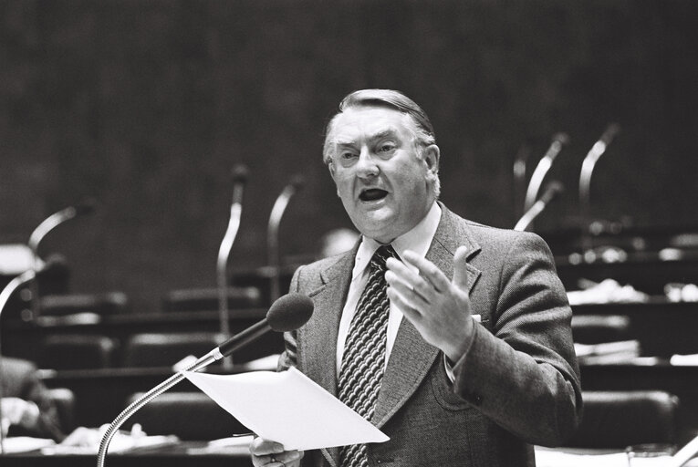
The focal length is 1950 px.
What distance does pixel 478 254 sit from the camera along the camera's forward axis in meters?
4.22

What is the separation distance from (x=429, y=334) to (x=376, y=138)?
3.08ft

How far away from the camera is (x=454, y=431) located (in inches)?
156

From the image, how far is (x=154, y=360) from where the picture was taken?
392 inches

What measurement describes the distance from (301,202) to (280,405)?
57.0 feet

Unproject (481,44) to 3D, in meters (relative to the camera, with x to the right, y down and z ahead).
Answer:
(1.48, -2.12, 21.81)

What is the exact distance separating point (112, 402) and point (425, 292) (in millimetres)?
6332

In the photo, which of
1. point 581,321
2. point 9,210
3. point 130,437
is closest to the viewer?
point 130,437

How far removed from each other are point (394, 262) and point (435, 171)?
1192 mm

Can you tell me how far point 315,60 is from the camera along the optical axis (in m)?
21.3

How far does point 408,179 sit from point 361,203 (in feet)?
0.38

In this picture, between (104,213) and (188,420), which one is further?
(104,213)

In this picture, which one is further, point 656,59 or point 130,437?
point 656,59

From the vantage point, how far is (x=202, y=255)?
68.1 ft

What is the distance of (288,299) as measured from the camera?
380 centimetres

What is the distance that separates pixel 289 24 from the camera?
21.2 metres

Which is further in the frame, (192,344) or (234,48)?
(234,48)

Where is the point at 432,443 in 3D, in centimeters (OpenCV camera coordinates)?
(17, 43, 396)

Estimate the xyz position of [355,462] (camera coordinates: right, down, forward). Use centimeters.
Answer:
(1, 50, 421)

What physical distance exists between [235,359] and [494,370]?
26.0 feet

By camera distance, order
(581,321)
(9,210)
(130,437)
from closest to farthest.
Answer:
(130,437) → (581,321) → (9,210)

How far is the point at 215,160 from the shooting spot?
68.3 feet

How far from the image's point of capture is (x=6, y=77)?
19.9 m
